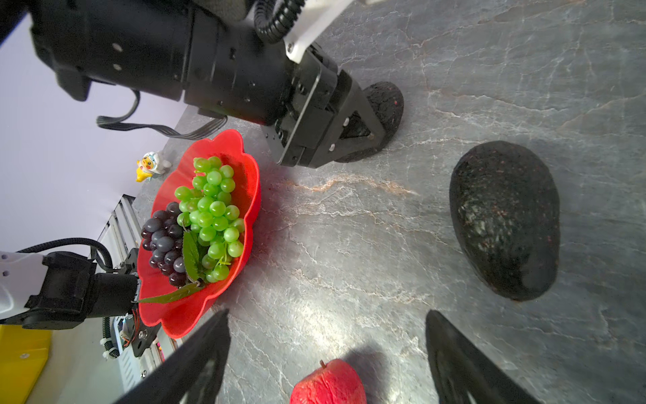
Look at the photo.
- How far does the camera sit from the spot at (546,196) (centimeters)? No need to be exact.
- 13 centimeters
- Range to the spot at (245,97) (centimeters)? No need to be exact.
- 14 centimeters
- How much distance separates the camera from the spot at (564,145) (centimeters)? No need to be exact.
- 17 centimeters
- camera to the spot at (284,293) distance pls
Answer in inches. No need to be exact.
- 10 inches
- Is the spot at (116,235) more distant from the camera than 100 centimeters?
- no
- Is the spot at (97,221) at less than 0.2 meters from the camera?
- no
